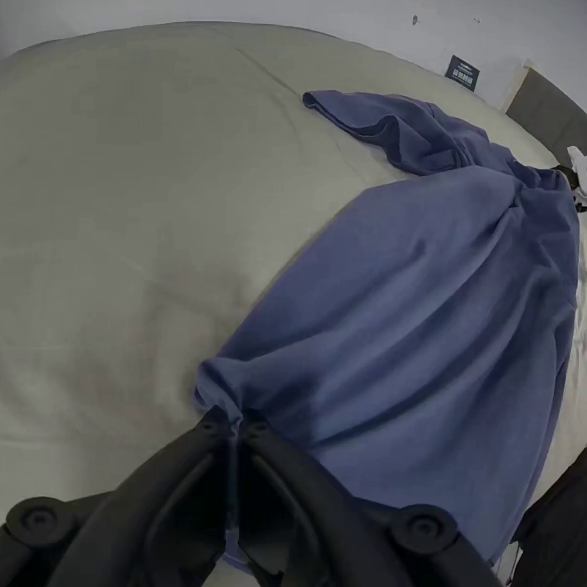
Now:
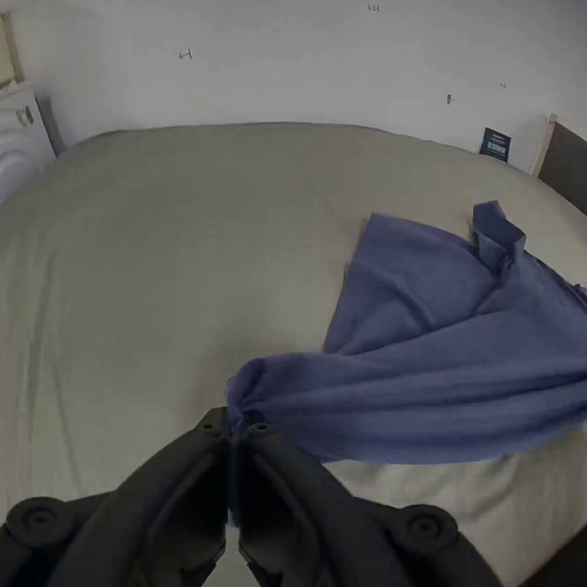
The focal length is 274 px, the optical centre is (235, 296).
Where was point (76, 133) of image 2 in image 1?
[10, 46]
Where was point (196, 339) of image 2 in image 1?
[74, 161]
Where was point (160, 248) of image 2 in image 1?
[62, 102]
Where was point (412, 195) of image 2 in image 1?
[358, 73]
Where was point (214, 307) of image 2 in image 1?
[101, 133]
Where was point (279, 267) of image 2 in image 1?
[187, 98]
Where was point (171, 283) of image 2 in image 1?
[63, 124]
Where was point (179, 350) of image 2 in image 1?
[52, 174]
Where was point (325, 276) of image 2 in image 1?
[240, 104]
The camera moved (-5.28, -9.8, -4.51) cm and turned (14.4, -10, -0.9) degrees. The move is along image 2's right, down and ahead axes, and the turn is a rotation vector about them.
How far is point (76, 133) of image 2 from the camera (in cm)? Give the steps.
Same point in image 1: (10, 46)
Lens distortion: too large to triangulate
Depth ≈ 92.8 cm
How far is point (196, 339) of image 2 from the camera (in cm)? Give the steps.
Same point in image 1: (74, 161)
Lens distortion: too large to triangulate
Depth ≈ 25.5 cm
